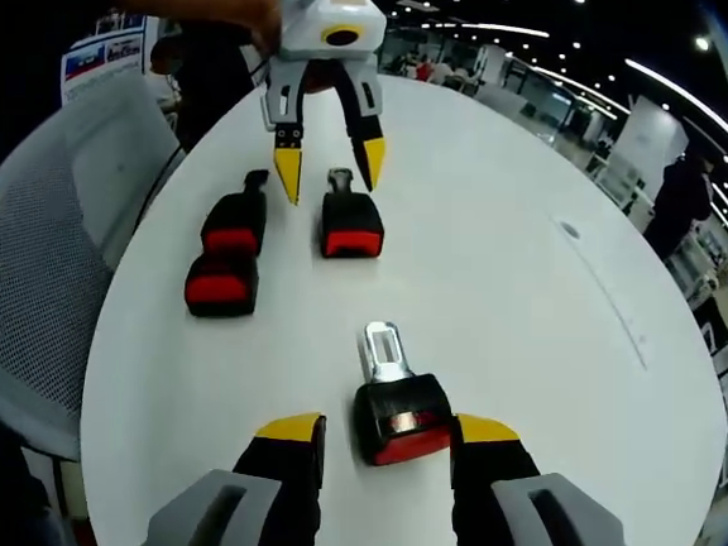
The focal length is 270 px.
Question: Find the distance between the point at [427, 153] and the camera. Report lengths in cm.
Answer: About 42.6 cm

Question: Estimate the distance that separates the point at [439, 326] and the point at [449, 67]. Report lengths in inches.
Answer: About 216.0 in

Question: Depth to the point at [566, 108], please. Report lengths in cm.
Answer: About 352.8 cm

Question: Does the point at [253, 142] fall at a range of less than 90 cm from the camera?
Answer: Yes

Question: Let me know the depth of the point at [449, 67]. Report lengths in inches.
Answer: About 147.4 in

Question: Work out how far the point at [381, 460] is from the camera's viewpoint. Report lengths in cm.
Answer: About 11.2 cm

